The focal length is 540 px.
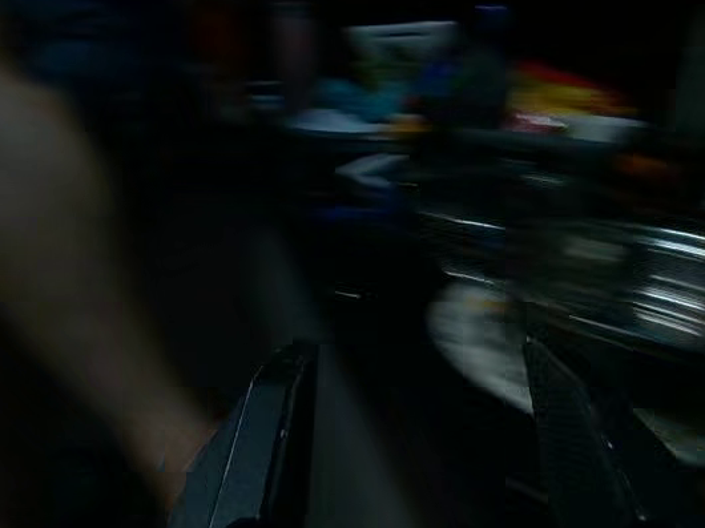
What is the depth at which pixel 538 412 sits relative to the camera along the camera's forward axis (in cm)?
9.9

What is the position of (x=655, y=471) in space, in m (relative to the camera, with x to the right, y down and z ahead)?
(0.041, 0.028, 0.071)

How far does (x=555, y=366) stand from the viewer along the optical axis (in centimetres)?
9.5

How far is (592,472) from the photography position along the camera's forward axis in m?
0.07

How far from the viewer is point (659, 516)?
2.57 inches

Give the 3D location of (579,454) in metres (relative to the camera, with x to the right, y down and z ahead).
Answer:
(0.034, 0.029, 0.080)

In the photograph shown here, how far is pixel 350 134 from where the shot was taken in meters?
0.82

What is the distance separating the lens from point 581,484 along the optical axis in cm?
7.8

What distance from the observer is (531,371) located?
10.5 centimetres

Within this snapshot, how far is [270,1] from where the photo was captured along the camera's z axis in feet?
3.21

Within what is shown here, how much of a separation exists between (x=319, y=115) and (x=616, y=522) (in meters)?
0.86

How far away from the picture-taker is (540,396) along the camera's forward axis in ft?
0.32

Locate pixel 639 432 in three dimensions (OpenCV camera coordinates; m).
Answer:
(0.042, 0.025, 0.078)
